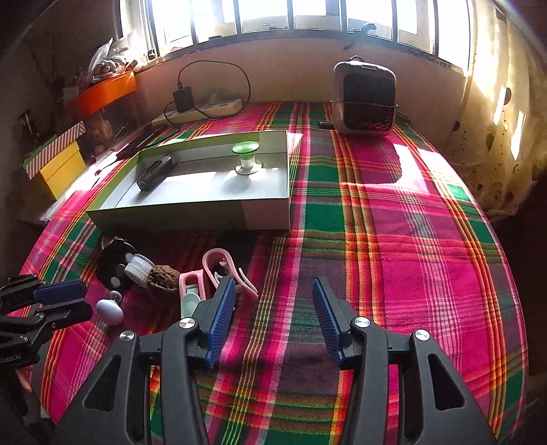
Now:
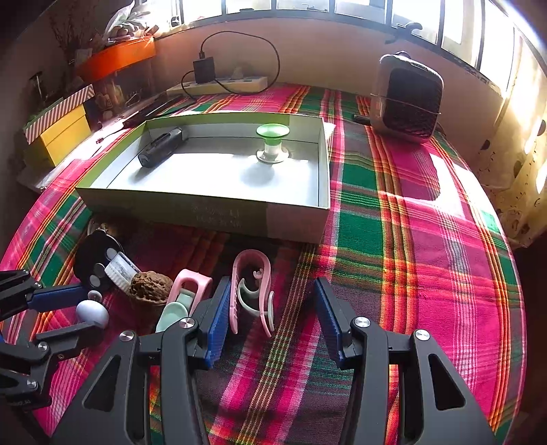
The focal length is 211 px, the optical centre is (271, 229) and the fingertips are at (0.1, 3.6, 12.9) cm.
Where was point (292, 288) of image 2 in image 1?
[270, 264]
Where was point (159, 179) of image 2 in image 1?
[157, 199]
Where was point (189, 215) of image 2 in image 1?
[184, 221]
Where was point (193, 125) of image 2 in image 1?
[180, 151]
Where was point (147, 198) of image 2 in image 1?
[149, 211]
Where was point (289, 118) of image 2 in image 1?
[259, 134]
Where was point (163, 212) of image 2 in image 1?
[164, 221]
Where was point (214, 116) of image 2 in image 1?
[197, 141]
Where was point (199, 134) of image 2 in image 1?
[186, 159]
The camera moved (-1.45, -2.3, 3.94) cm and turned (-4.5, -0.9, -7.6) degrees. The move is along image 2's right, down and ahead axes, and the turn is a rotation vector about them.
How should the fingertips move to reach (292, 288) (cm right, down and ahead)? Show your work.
In image 1: (270, 264)
Lens distortion: small
Corrected for the turn = (270, 264) rotated by (4.5, 0.9, 7.6) degrees = (270, 247)
Parallax in y = 247 − 288 = -41 px
Pixels from centre = 247 − 229 = 18 px
Depth = (focal length × move down − pixels from centre × move ahead) ÷ parallax = (211 × (-2.3) − 18 × 3.94) ÷ (-41) = (-485.3 − 70.92) ÷ (-41) = -556.22 ÷ (-41) = 13.6 cm
Right of the camera = (x − centre x) × depth ÷ focal length = (292 − 271) × 13.6 ÷ 211 = 1.4 cm
Down from the camera = (y − centre y) × depth ÷ focal length = (288 − 229) × 13.6 ÷ 211 = 3.8 cm
From the fingertips = (right, down, depth) − fingertips = (1.4, 3.8, 13.6) − (0.1, 3.6, 12.9) = (1.3, 0.2, 0.7) cm
Would closing now pinch that exact spot? maybe
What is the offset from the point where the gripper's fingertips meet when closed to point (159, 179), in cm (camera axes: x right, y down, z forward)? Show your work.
In image 1: (157, 199)
Lens distortion: significant, but it mostly cancels in the depth
Corrected for the turn = (157, 199) rotated by (4.5, 0.9, 7.6) degrees = (165, 167)
Parallax in y = 167 − 179 = -12 px
Pixels from centre = 167 − 229 = -62 px
Depth = (focal length × move down − pixels from centre × move ahead) ÷ parallax = (211 × (-2.3) − (-62) × 3.94) ÷ (-12) = (-485.3 − (-244.28)) ÷ (-12) = -241.02 ÷ (-12) = 20.1 cm
Right of the camera ≈ -12.2 cm
Down from the camera ≈ -5.4 cm
From the fingertips = (right, down, depth) − fingertips = (-12.2, -5.4, 20.1) − (0.1, 3.6, 12.9) = (-12.3, -9.0, 7.2) cm
Would closing now pinch that exact spot? no
